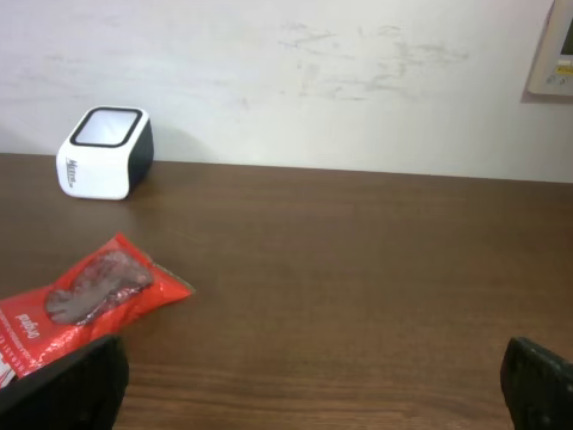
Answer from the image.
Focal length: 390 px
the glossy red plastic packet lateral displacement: 20.2 cm left
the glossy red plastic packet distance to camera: 25.3 cm
